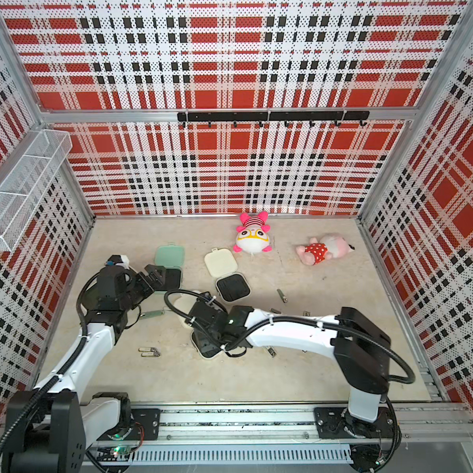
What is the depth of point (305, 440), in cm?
73.1
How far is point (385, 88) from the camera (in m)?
0.87
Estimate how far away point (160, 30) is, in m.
0.75
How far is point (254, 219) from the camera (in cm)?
113.5
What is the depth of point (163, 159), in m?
1.07
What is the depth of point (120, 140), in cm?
100.2
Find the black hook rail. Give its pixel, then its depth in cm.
(234, 117), 90.0 cm
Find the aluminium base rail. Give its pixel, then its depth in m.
(168, 438), 0.734 m
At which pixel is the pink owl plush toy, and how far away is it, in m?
(252, 236), 1.065 m
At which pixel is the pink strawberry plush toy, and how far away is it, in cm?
(315, 253), 103.6 cm
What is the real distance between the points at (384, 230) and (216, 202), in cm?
68.1
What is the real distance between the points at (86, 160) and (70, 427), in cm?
90.6
